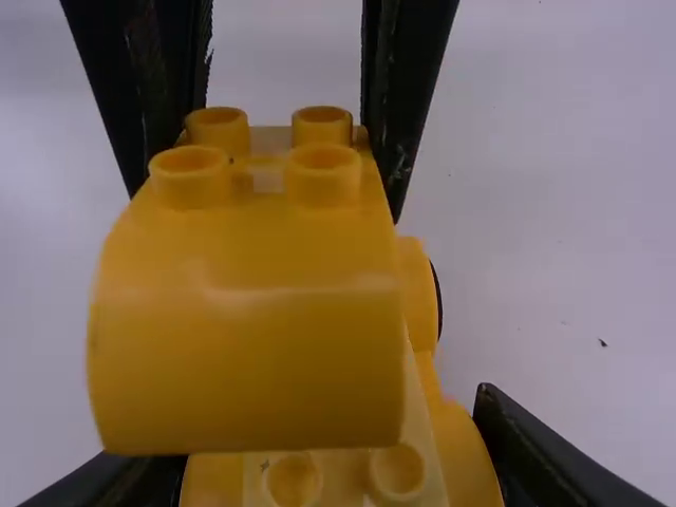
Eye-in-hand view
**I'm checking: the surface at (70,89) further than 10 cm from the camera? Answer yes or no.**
yes

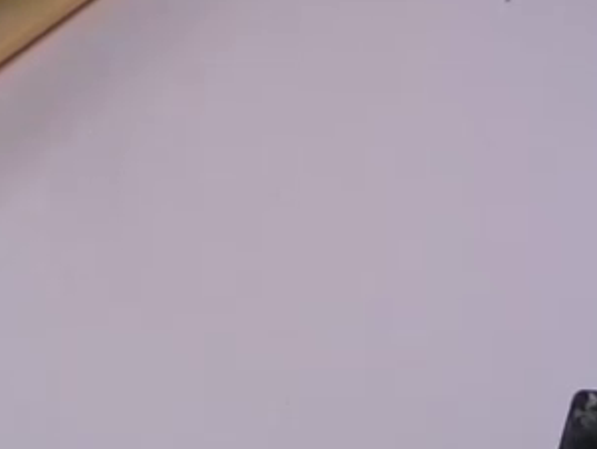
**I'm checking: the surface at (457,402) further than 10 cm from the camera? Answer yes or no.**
yes

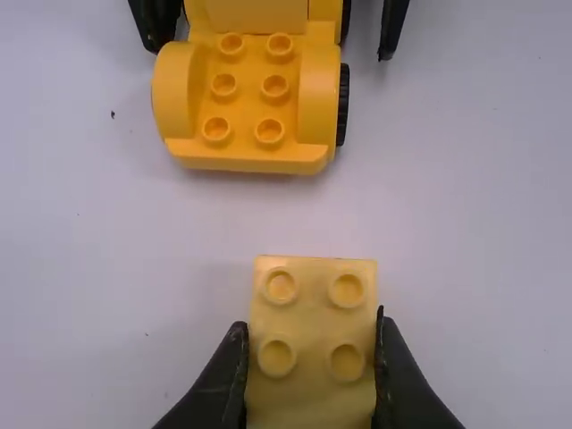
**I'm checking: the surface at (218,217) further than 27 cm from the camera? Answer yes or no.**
no

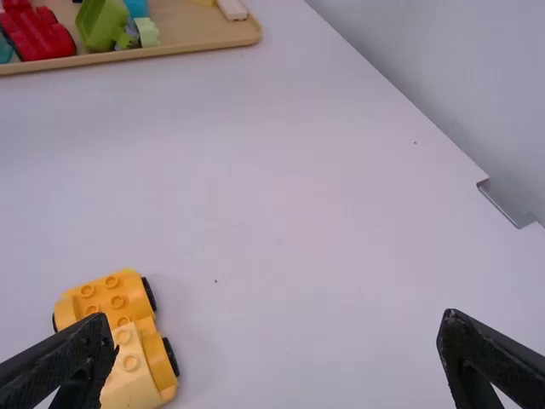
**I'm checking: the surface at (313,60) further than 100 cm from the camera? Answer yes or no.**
no

